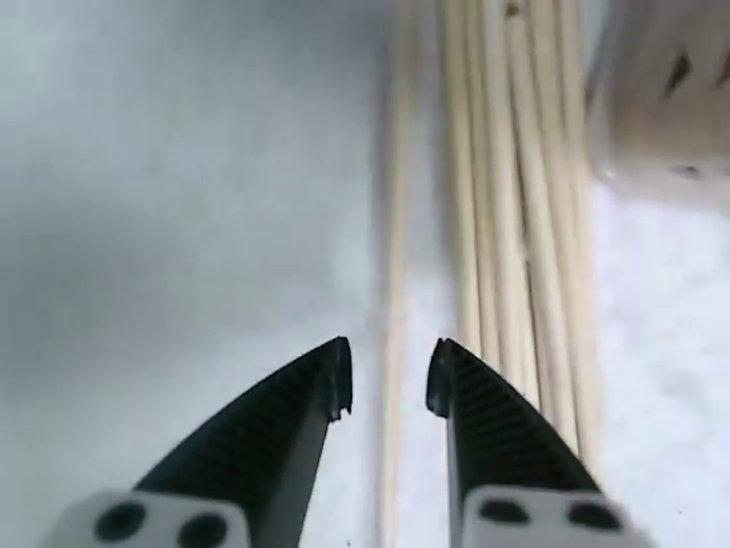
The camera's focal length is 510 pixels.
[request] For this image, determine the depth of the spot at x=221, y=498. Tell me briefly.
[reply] Depth: 8.1 cm.
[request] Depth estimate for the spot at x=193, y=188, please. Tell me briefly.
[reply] Depth: 13.7 cm.
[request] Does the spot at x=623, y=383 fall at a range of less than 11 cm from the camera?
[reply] Nope
